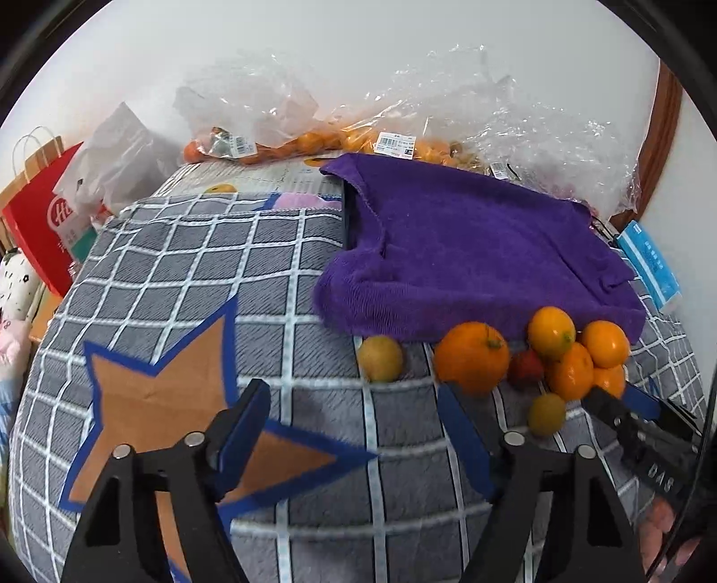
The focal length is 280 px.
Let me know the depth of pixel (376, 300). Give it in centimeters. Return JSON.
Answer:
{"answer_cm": 14.2}
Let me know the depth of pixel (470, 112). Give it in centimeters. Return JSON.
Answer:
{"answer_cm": 30.9}
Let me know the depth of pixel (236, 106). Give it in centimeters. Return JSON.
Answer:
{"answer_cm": 20.7}
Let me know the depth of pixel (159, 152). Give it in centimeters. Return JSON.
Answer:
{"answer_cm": 33.3}
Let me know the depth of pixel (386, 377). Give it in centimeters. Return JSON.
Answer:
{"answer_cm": 14.1}
